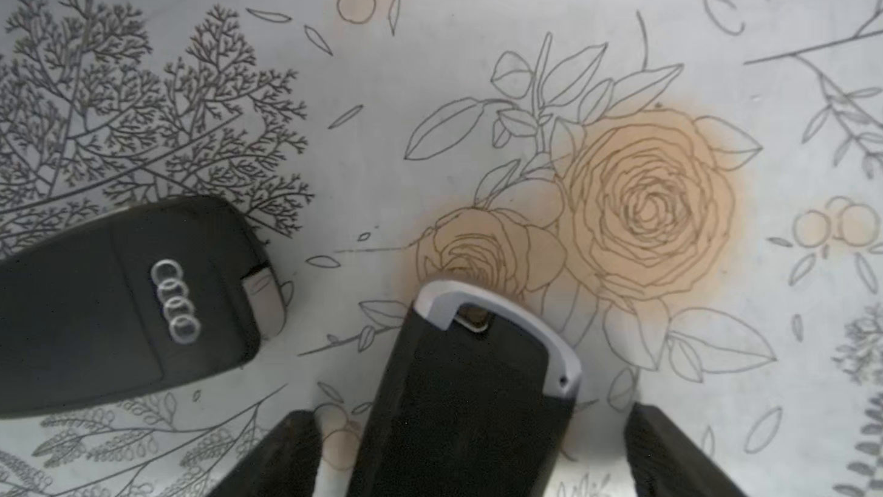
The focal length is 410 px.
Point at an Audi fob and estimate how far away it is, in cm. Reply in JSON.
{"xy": [481, 378], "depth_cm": 8.6}
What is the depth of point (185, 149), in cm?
9.4
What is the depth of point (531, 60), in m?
0.091
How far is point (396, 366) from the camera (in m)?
0.087
